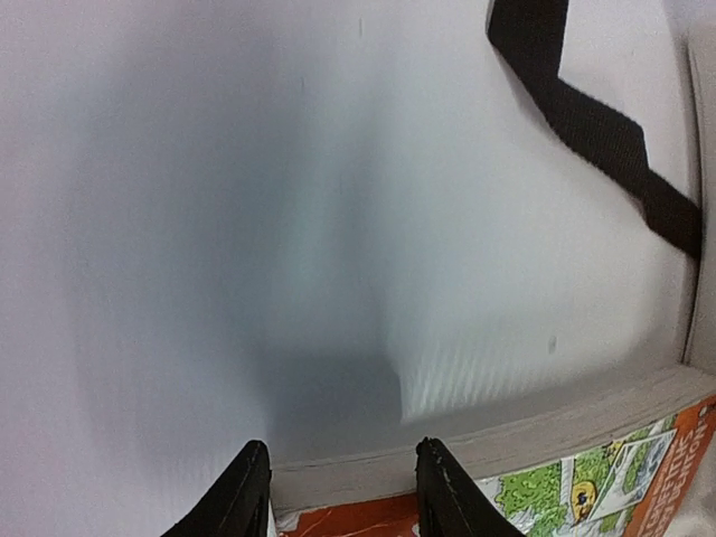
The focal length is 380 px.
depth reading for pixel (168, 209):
0.098 metres
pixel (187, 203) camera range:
0.098 metres
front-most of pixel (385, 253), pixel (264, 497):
Pixel (264, 497)
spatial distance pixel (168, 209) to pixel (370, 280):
0.061 metres
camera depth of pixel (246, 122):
0.099 metres
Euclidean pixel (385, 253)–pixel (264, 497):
0.075 metres
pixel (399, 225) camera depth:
0.108 metres
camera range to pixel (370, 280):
0.108 metres
